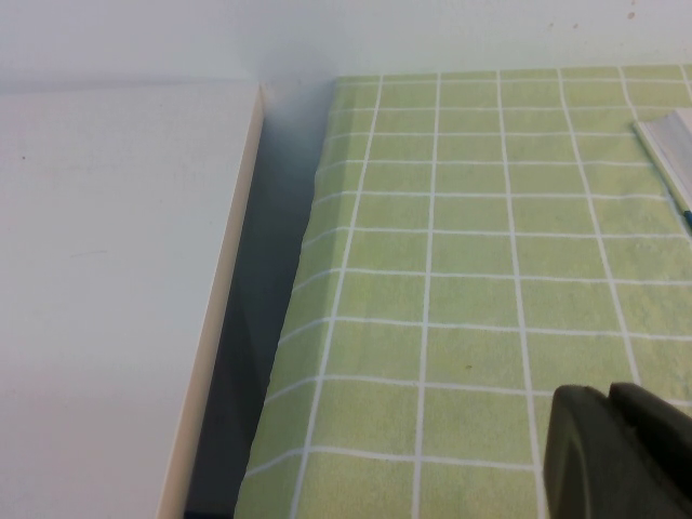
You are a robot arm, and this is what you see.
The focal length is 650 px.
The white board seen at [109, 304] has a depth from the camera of 14.5 in.
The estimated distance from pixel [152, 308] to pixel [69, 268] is 2.7 in.
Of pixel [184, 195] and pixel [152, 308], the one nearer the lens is pixel [152, 308].
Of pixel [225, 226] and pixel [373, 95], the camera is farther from pixel [373, 95].
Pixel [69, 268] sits 15.5 in from the camera.
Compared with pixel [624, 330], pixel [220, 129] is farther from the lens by 7.6 in.
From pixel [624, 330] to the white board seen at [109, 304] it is 10.7 in.
